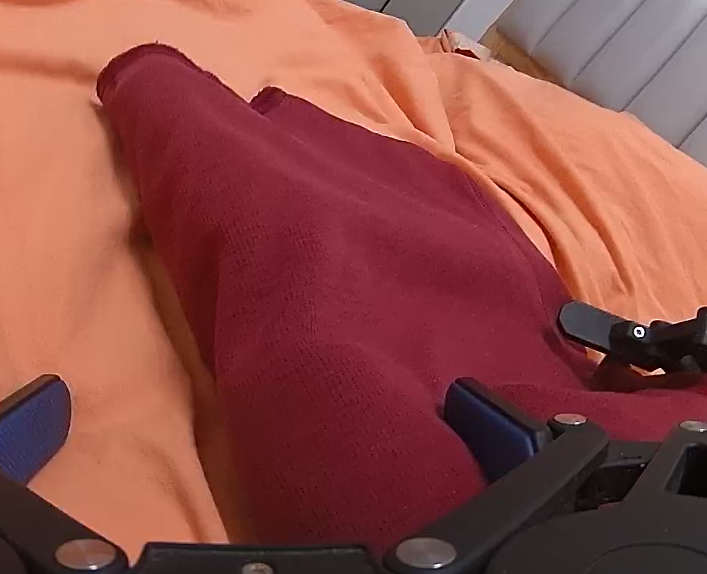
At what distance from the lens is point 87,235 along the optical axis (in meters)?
0.169

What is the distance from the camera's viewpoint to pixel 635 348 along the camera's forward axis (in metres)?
0.241

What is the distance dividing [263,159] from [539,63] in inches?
53.24

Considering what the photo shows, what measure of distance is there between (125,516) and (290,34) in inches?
16.27

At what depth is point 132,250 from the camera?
0.592 feet

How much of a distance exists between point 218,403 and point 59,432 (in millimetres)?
48

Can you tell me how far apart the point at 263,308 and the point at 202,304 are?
0.025 metres

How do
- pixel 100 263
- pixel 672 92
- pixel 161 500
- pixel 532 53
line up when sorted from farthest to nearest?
pixel 532 53 > pixel 672 92 > pixel 100 263 > pixel 161 500

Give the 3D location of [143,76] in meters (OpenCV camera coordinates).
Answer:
(-0.080, -0.082, 0.205)

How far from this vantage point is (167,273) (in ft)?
0.574

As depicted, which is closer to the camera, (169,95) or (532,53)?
(169,95)

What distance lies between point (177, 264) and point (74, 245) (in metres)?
0.033

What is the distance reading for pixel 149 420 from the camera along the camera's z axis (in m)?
0.140

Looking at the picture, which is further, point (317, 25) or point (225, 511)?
point (317, 25)

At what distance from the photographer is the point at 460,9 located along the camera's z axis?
6.204 feet

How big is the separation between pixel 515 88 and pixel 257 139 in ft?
1.622

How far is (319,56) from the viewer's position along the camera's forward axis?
0.440 metres

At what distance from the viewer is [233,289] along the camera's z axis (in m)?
0.157

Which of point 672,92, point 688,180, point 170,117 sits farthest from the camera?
point 672,92

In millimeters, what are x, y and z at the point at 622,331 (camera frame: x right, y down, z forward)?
(121, 21, 242)

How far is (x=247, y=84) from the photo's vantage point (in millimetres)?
330

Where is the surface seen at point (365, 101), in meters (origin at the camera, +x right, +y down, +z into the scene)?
(0.012, -0.143, 0.435)

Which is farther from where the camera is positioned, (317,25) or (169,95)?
(317,25)
